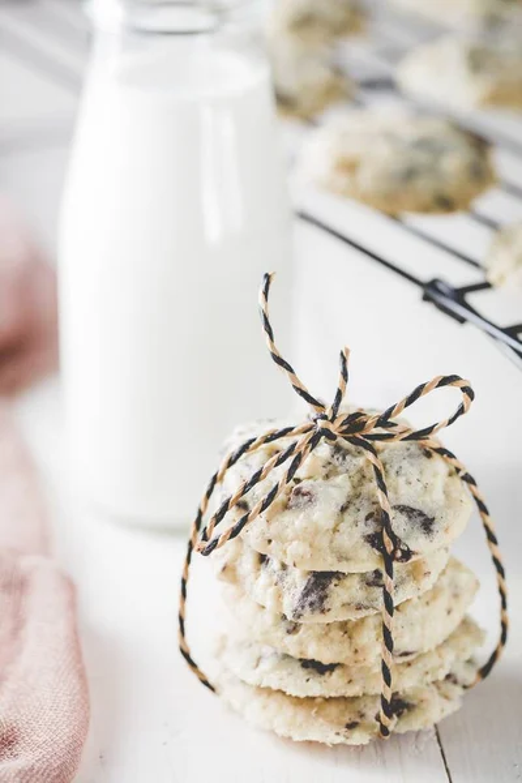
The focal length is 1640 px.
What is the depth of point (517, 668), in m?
0.408
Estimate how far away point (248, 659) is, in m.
0.385
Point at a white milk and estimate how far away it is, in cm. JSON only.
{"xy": [170, 276], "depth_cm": 45.2}
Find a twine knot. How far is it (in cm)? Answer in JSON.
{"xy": [359, 439], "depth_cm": 36.0}
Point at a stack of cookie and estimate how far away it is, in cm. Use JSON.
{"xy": [341, 594], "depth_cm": 36.0}
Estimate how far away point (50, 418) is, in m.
0.536
